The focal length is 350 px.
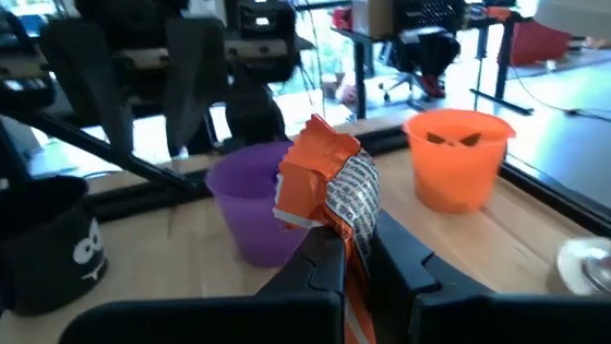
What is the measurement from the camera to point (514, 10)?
256.8 cm

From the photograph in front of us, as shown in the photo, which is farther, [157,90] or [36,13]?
[36,13]

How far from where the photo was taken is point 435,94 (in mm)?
3289

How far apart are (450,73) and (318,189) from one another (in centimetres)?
392.9

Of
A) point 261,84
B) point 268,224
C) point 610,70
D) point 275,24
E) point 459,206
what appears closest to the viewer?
point 275,24

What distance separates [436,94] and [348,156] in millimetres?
3509

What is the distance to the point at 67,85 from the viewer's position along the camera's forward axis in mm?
189

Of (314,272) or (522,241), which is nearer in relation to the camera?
(314,272)

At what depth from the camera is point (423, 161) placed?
50.1cm

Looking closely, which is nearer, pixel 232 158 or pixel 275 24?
pixel 275 24

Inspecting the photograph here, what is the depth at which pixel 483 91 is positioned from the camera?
3.361 meters

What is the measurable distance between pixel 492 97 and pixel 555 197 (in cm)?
313.1

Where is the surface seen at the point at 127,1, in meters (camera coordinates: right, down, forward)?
(-0.099, -0.095, 0.200)

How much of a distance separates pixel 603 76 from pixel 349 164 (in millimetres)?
4690

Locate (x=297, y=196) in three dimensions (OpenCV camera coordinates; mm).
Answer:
(-2, 6, 90)

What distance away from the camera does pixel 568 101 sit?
303.3 centimetres

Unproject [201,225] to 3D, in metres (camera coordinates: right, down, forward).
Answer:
(-0.160, 0.083, 0.560)

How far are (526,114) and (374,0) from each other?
172.9 cm

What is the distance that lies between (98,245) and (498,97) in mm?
3501

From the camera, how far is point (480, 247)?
0.450 m

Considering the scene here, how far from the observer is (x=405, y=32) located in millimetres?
2372

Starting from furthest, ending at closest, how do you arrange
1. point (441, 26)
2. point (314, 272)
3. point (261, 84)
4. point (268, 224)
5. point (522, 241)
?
point (441, 26), point (522, 241), point (268, 224), point (261, 84), point (314, 272)

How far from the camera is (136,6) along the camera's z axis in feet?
0.658
